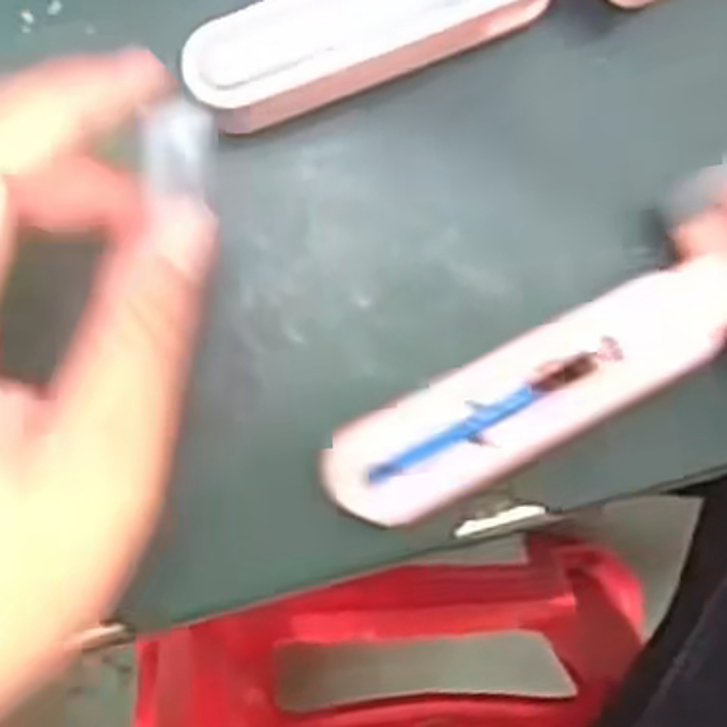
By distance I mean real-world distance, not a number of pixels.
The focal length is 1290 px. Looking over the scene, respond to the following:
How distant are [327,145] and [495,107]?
0.051 meters

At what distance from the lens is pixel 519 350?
1.058ft

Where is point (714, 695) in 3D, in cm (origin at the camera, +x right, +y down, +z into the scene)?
(13.0, 12.2, 49.2)

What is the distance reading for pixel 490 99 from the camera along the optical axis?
1.237 feet

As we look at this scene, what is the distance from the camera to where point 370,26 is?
0.325 meters

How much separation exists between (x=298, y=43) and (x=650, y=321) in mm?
114

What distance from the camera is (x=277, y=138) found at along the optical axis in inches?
14.69

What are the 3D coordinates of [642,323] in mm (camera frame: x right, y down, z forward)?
(69, -10, 320)

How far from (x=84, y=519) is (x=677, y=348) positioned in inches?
5.87

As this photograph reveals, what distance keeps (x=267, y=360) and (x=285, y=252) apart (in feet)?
0.104

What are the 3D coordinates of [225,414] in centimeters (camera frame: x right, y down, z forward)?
(-3.8, 1.4, 35.9)

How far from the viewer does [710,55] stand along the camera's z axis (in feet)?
1.183

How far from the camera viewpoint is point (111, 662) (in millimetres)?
1064

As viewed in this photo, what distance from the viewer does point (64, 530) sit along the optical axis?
264 millimetres

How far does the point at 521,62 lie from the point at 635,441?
11.5 cm

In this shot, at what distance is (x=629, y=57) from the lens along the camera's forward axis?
0.368m

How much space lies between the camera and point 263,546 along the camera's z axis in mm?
361
